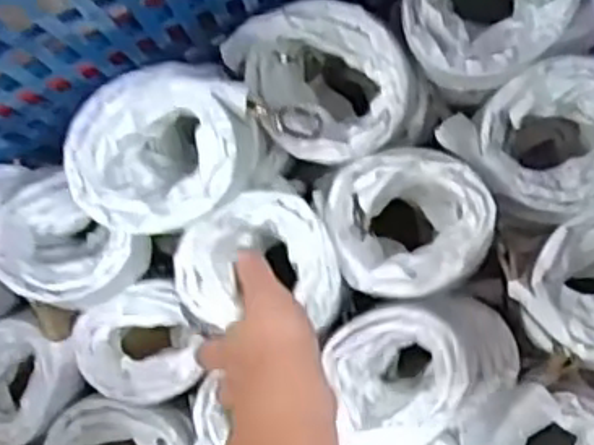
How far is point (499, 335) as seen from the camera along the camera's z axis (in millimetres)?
593

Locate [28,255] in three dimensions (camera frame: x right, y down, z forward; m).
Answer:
(-0.184, 0.023, 0.635)

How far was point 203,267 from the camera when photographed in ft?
1.855

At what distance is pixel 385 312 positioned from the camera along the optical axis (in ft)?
1.807

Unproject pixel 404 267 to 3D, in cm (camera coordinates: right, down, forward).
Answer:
(6.5, 2.7, 55.1)

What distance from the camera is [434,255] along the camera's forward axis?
548 mm

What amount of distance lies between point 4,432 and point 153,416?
109 millimetres

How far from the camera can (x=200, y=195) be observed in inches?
20.30

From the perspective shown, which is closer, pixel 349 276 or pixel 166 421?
pixel 349 276

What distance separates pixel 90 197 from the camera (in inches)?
20.61

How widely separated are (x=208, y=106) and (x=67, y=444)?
283 millimetres

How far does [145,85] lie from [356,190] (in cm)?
13.9

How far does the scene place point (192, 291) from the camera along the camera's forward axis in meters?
0.563

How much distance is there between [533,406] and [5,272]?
0.352 m

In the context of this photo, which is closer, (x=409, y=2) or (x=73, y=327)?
(x=409, y=2)

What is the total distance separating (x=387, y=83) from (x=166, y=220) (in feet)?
0.493

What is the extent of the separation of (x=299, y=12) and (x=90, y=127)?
0.137 metres

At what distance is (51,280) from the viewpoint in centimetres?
61.3

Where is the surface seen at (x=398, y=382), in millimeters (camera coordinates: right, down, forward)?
(70, 110, 622)

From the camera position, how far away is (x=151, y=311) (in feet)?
2.210

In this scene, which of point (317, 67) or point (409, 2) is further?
point (317, 67)
